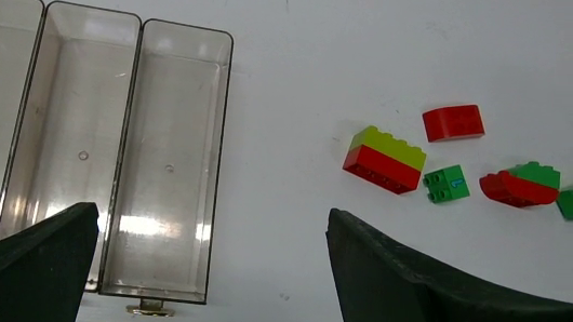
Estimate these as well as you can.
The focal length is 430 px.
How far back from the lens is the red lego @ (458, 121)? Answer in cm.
42.9 cm
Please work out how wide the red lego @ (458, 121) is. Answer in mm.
32 mm
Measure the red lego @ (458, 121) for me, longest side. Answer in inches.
2.2 in
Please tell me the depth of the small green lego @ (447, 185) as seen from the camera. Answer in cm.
40.2 cm
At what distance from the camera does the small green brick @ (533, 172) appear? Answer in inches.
16.3 in
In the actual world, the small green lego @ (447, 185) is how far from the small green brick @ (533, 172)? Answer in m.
0.095 m
